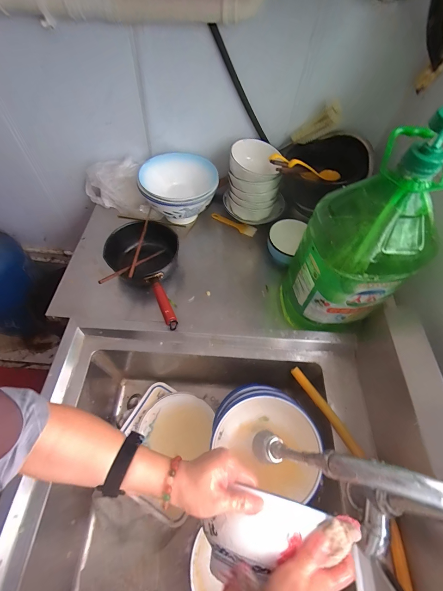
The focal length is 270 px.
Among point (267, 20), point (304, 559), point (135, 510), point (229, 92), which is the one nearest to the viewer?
point (304, 559)

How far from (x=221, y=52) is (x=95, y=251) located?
0.599 meters

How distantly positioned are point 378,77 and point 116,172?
790 mm

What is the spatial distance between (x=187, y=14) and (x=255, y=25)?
0.174 m

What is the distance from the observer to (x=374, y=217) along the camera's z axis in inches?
15.46

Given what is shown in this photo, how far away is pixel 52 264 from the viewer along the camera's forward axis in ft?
4.286

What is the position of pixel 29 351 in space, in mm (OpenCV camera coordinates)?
(-961, 279, 1329)

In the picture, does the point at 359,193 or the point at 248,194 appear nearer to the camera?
the point at 359,193

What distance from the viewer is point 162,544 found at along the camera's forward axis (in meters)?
0.608

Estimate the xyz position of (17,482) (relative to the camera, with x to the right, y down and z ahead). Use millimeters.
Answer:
(-338, 310, 440)

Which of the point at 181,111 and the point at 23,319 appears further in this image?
the point at 23,319

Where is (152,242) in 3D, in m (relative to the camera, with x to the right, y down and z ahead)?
(-0.204, -0.157, 0.781)

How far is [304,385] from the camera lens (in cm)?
55.4

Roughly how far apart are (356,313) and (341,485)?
1.068 ft

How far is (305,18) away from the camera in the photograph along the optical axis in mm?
575

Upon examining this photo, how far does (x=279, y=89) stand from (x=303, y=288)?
0.547 metres

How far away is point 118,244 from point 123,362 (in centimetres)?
32.0

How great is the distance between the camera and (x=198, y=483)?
31.7 centimetres

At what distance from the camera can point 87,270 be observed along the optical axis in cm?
71.6

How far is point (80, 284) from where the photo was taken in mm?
699

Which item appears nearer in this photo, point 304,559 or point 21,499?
point 304,559

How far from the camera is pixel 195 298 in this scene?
69.6 cm

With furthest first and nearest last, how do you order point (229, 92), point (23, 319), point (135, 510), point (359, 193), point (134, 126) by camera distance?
point (23, 319), point (134, 126), point (229, 92), point (135, 510), point (359, 193)
